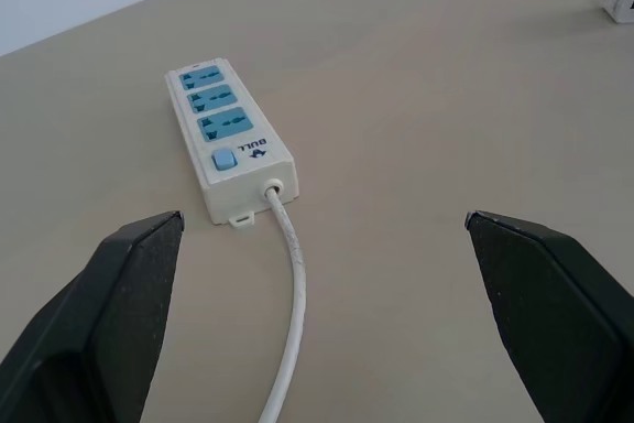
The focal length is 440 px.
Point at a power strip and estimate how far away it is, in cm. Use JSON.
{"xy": [241, 158], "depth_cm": 25.6}
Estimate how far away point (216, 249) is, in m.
0.27
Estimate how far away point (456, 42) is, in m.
0.41
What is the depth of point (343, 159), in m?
0.31
